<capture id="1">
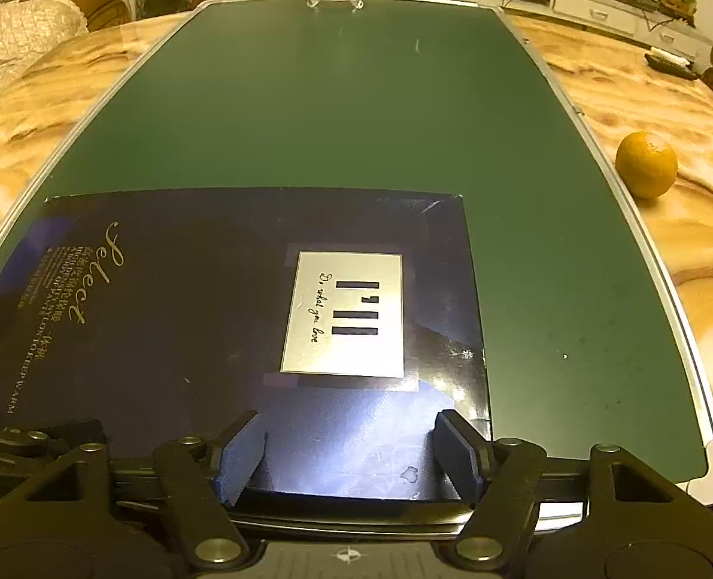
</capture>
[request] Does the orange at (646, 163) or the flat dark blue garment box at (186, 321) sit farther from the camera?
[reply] the orange
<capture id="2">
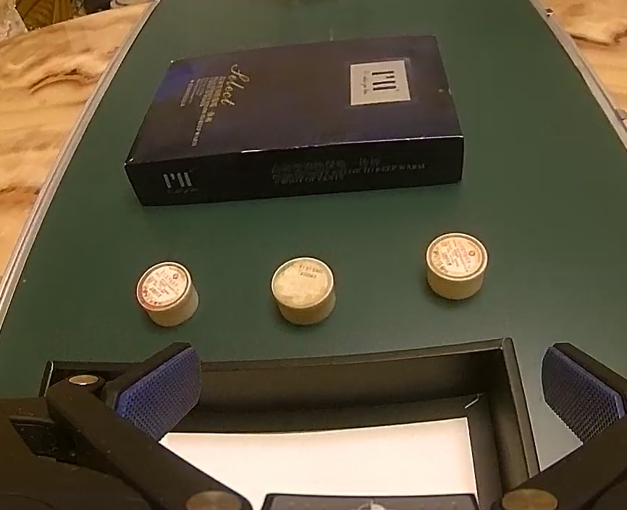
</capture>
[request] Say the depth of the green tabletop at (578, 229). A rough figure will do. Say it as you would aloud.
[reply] thirty-eight centimetres
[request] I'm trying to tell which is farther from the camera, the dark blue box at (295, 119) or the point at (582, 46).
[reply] the point at (582, 46)
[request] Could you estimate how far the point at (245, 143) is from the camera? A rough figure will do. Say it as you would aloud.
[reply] forty-two centimetres
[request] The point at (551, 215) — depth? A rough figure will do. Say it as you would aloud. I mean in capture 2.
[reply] thirty-nine centimetres
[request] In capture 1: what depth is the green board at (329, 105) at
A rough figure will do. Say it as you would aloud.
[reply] forty-two centimetres
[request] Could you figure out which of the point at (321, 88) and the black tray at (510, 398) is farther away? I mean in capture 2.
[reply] the point at (321, 88)
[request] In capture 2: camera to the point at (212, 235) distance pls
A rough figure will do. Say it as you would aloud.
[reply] forty-three centimetres
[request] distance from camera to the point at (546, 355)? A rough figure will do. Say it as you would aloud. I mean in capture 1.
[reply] twenty-five centimetres
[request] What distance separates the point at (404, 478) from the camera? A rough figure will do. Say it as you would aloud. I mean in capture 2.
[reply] twenty-eight centimetres
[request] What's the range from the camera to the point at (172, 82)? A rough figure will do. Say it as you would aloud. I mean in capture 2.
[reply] fifty centimetres
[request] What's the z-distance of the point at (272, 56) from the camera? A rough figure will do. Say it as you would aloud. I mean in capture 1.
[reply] fifty-one centimetres
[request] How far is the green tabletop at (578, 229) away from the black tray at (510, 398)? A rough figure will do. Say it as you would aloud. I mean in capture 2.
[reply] nineteen centimetres
